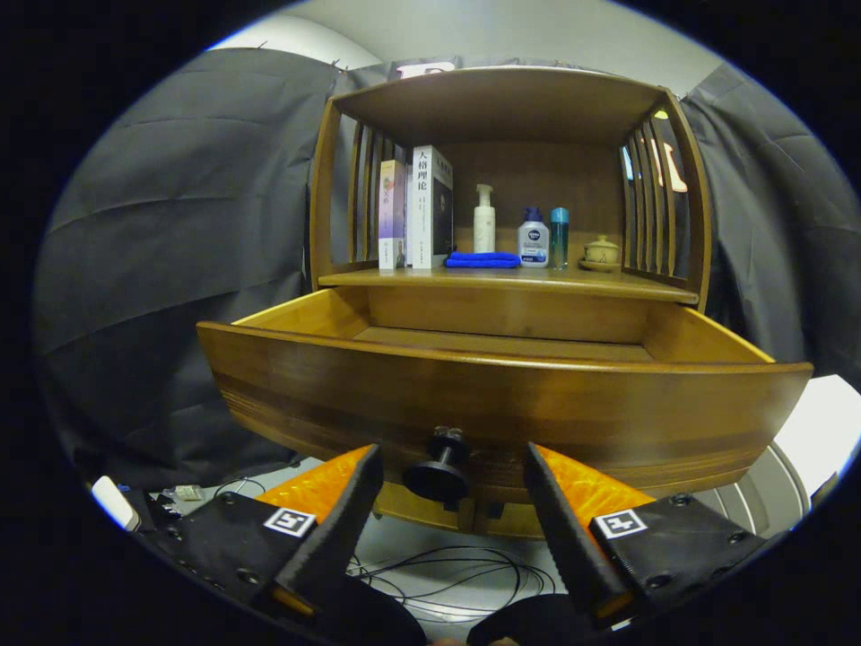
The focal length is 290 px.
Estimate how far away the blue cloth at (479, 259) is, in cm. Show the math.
Real size ~ 13.4 cm
Edges: (447, 259), (519, 260)
Size in the image = sqrt((519 - 447)**2 + (260 - 259)**2) = 72 px
Distance = focal length * real size / size in the image = 290 * 13.4 / 72 = 54.0 cm
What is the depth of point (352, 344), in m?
0.165
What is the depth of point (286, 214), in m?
0.791
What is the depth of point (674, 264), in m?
0.366
